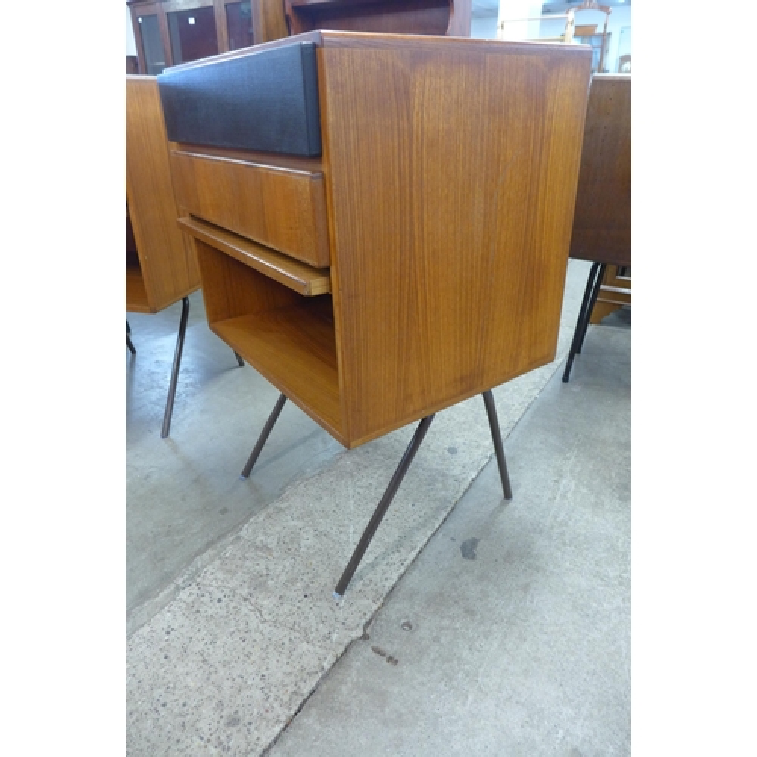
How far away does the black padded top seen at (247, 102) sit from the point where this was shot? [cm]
92.6 centimetres
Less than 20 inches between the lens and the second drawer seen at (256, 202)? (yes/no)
no
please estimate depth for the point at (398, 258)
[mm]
936 millimetres
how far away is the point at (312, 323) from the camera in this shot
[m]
1.404 metres
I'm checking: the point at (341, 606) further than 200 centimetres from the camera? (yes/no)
no
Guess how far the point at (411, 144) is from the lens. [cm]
88.3 centimetres
